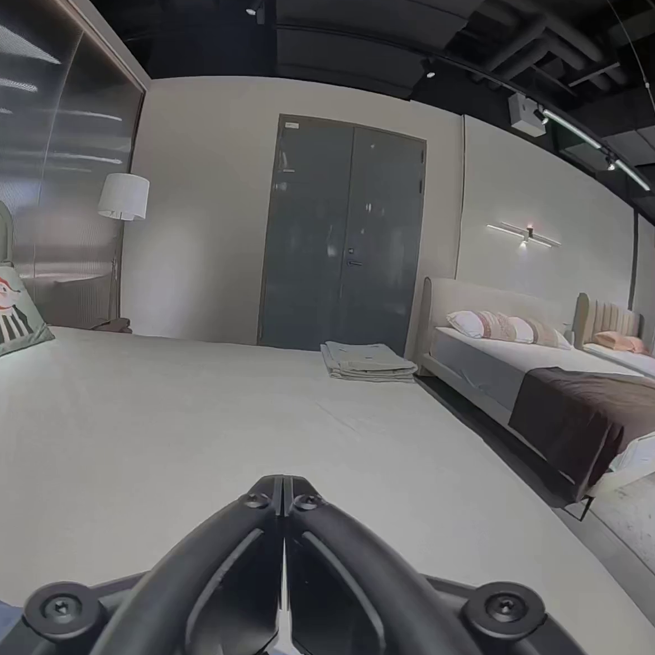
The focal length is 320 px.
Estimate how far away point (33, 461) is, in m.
0.39
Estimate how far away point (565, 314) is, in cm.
296.6
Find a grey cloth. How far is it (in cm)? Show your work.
Pixel: (371, 363)
Opposite edges: (323, 359), (414, 365)
Size in the image = √((414 - 323)² + (365 - 359)²) = 91 px
Physical size ≈ 31.9 cm
Depth = focal length · physical size / size in the image = 320 · 31.9 / 91 = 112.2 cm
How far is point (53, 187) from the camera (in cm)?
153.1
